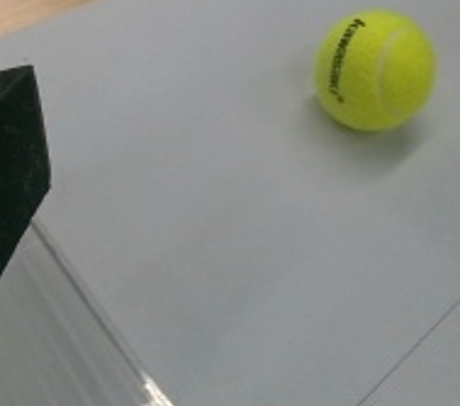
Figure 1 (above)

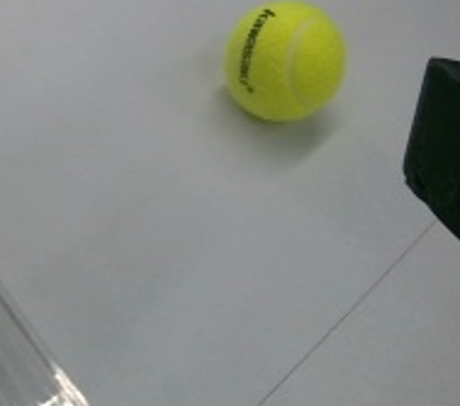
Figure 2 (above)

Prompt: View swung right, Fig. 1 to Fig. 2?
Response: yes

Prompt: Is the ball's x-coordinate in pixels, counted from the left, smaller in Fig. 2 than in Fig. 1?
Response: yes

